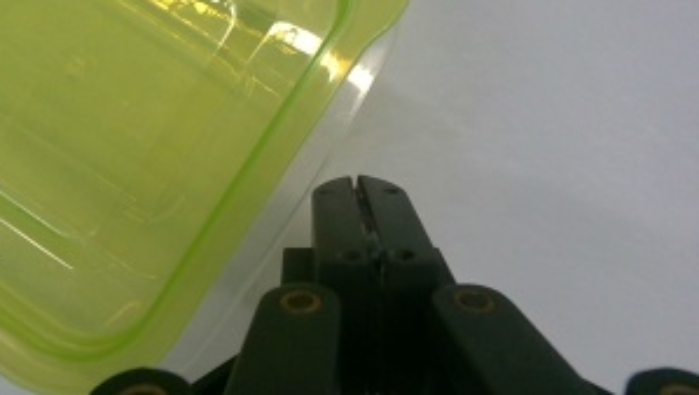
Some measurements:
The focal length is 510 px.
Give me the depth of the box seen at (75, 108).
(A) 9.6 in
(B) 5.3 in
B
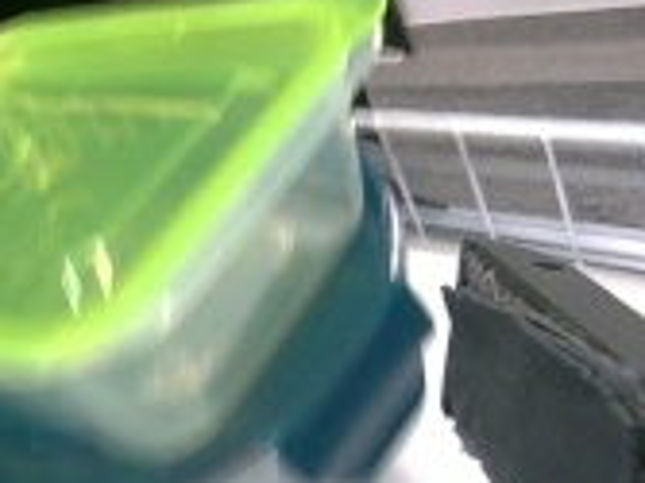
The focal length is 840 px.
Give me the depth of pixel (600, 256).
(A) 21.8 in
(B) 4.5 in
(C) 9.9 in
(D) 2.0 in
A
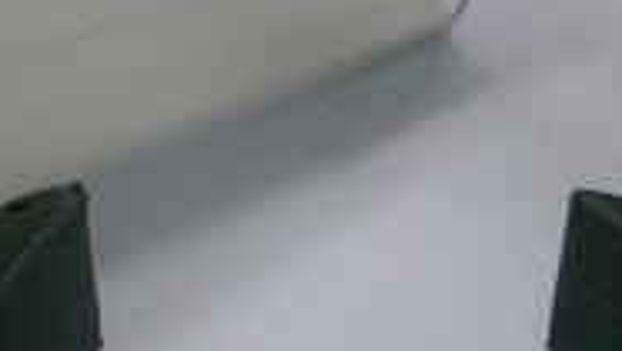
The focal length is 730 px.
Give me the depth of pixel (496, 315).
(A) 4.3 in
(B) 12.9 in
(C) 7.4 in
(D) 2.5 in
B
